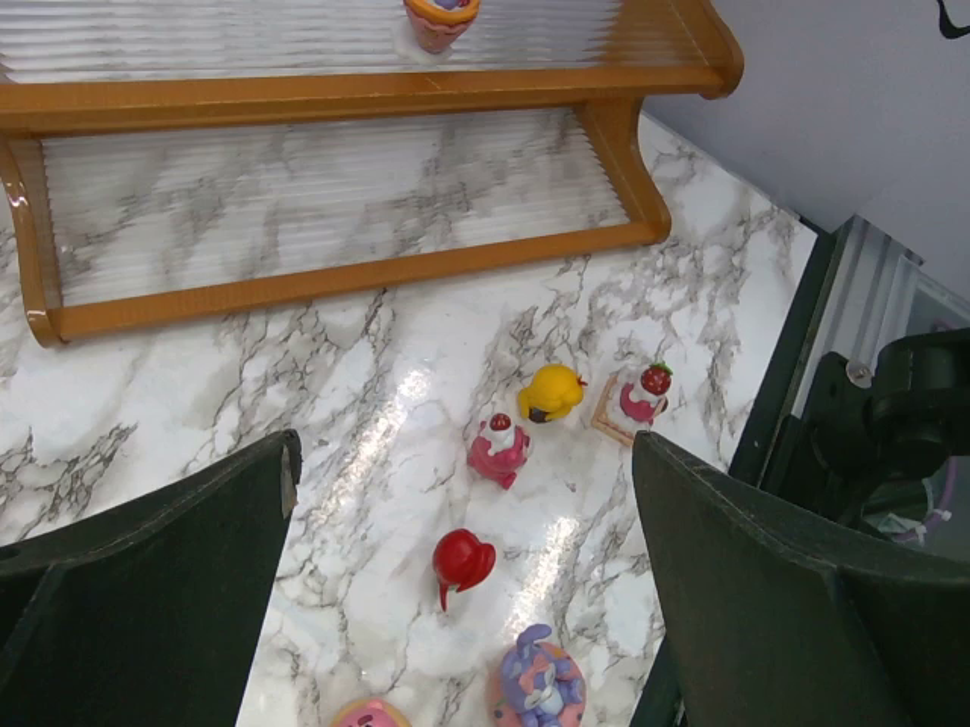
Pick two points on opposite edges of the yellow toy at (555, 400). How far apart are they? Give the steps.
Real size ≈ 3.3 cm
Opposite edges: (534, 379), (567, 412)
Size in the image = √((567 − 534)² + (412 − 379)²) = 47 px
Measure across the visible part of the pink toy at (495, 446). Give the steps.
Real size ≈ 3.5 cm
Opposite edges: (478, 436), (524, 463)
Size in the image = √((524 − 478)² + (463 − 436)²) = 53 px
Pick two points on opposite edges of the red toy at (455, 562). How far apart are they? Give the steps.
Real size ≈ 3.3 cm
Opposite edges: (438, 542), (474, 585)
Size in the image = √((474 − 438)² + (585 − 542)²) = 56 px
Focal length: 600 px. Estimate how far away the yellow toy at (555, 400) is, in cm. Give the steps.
Depth = focal length × real size / size in the image = 600 × 3.3 / 47 = 42.1 cm
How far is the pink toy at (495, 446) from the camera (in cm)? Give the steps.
Depth = focal length × real size / size in the image = 600 × 3.5 / 53 = 39.6 cm
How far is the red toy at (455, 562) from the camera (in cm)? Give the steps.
Depth = focal length × real size / size in the image = 600 × 3.3 / 56 = 35.4 cm
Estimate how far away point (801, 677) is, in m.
0.070
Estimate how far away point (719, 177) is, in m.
0.638
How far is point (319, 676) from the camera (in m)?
0.352
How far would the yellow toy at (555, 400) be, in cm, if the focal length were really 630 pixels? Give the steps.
Depth = focal length × real size / size in the image = 630 × 3.3 / 47 = 44.2 cm
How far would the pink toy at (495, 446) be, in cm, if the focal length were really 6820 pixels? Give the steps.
Depth = focal length × real size / size in the image = 6820 × 3.5 / 53 = 450.4 cm
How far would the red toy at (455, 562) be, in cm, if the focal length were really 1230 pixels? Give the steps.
Depth = focal length × real size / size in the image = 1230 × 3.3 / 56 = 72.5 cm
